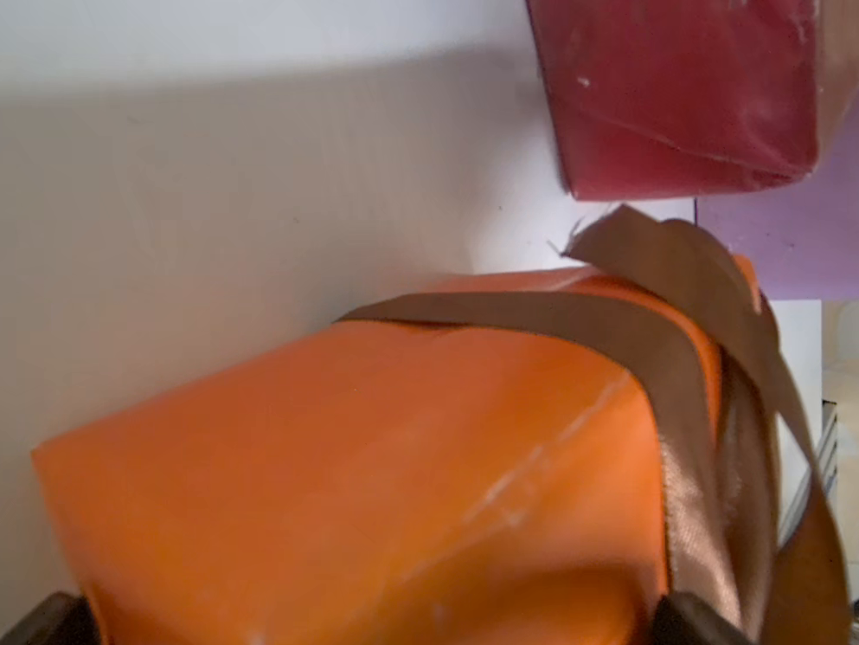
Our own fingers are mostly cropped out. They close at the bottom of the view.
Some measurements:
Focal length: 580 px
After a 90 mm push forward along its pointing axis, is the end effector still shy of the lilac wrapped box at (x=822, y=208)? Yes.
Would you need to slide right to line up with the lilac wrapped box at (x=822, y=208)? Yes.
